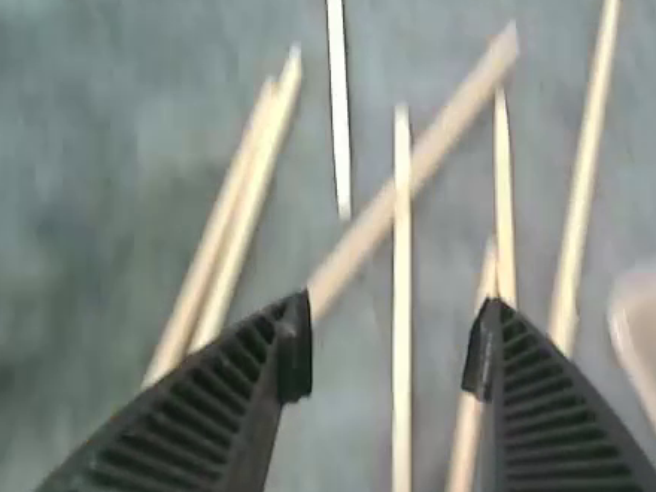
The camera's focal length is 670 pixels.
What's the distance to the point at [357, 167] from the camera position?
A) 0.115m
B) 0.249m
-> B) 0.249m
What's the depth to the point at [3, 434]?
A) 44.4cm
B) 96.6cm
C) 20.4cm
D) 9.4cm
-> C) 20.4cm
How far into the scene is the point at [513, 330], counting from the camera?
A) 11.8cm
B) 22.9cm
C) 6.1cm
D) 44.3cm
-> A) 11.8cm
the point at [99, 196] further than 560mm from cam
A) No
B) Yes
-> A) No
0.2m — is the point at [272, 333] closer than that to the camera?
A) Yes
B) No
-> A) Yes
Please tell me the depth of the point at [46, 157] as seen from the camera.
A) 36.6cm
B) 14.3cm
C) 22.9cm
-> C) 22.9cm
